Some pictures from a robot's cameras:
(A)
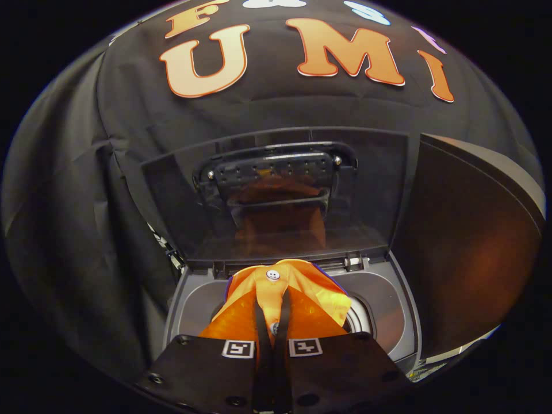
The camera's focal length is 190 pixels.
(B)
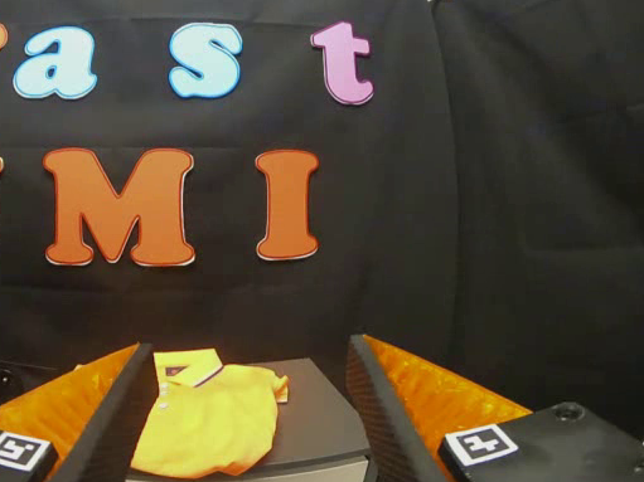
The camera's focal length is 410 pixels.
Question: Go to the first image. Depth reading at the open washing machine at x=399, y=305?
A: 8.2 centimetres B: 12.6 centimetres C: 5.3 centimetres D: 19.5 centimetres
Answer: D

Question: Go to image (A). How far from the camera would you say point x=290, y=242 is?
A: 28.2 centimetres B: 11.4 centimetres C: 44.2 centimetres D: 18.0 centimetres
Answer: A

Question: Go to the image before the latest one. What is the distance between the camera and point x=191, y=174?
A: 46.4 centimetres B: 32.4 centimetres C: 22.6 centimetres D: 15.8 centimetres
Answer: C

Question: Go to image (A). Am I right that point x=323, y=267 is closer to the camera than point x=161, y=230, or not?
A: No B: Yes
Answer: B

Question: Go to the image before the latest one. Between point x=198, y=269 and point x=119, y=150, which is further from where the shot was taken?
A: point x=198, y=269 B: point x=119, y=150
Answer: B

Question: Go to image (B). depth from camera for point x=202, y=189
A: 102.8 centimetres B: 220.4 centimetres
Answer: A

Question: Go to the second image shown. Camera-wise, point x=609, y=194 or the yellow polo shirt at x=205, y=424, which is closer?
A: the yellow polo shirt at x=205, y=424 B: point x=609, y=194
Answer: A

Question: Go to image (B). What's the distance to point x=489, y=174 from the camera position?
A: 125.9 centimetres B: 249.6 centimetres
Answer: A

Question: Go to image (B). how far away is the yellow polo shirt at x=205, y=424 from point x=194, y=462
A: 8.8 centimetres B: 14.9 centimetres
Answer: A

